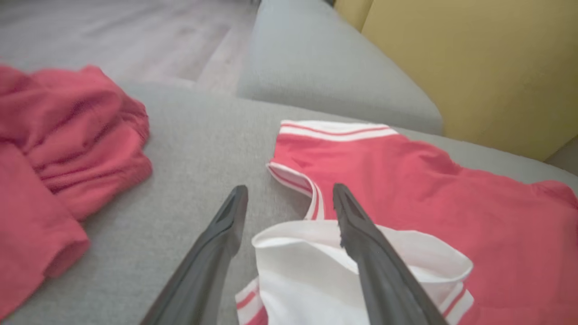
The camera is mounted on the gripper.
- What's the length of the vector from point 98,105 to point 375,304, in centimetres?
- approximately 21.3 cm
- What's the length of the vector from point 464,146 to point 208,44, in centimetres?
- approximately 164.9 cm
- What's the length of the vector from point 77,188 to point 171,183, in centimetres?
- approximately 6.3 cm
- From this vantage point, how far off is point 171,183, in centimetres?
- approximately 19.2 cm
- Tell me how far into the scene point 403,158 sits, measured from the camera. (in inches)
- approximately 10.3 in
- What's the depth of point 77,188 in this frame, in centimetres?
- approximately 14.6 cm
